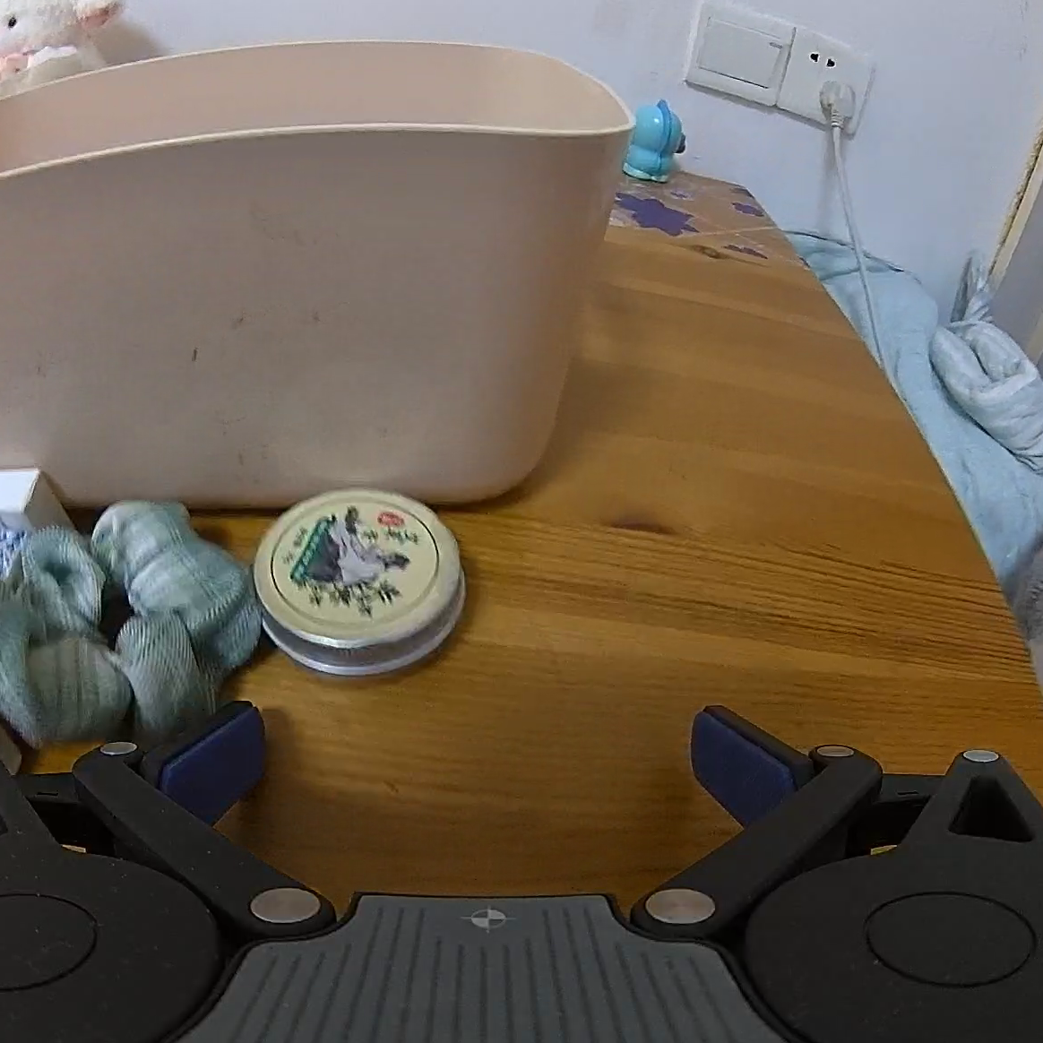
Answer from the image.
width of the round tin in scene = 51mm.
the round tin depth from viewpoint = 161mm.
